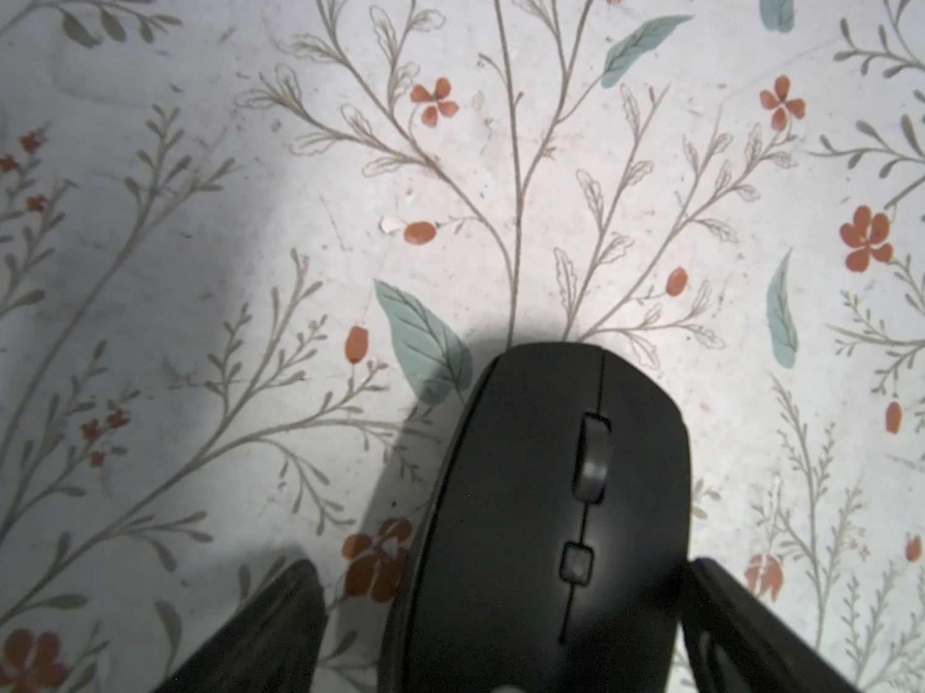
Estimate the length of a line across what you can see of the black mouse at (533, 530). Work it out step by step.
Real size ≈ 5.7 cm
Edges: (426, 526), (689, 537)
Size in pixels = √((689 - 426)² + (537 - 526)²) = 263 px
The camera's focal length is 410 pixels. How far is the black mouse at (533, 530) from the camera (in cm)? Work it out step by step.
Distance from the camera = focal length · real size / size in pixels = 410 · 5.7 / 263 = 8.9 cm
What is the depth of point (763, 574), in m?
0.114
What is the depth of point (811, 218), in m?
0.122
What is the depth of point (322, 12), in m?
0.103
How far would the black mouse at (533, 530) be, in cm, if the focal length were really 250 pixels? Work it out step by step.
Distance from the camera = focal length · real size / size in pixels = 250 · 5.7 / 263 = 5.4 cm
